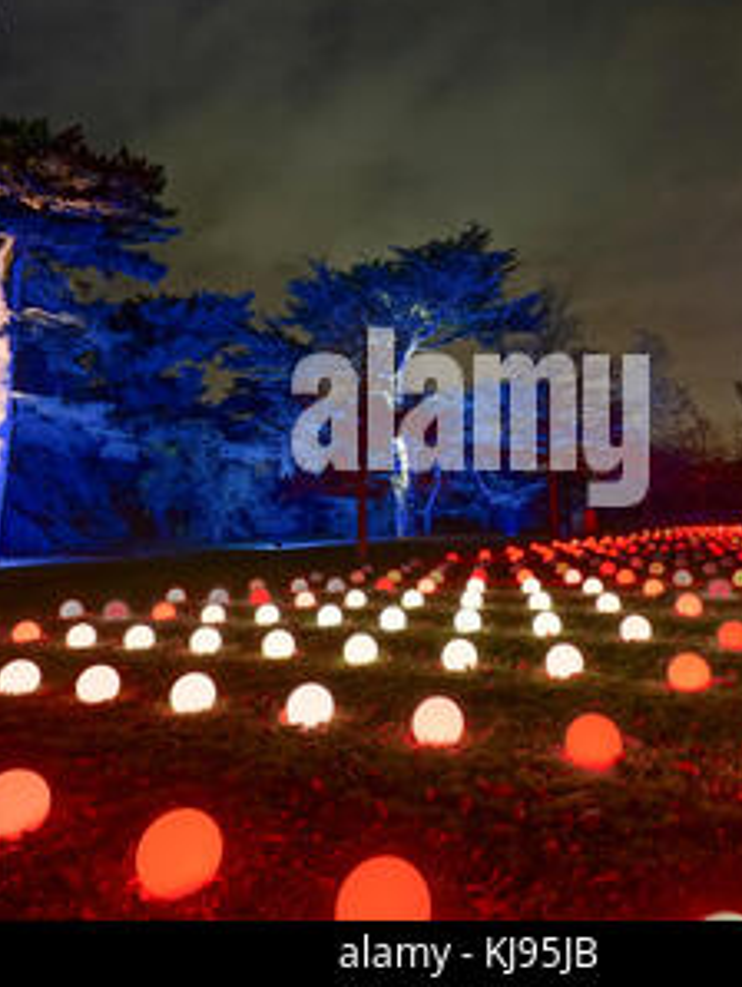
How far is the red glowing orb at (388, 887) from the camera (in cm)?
273.4
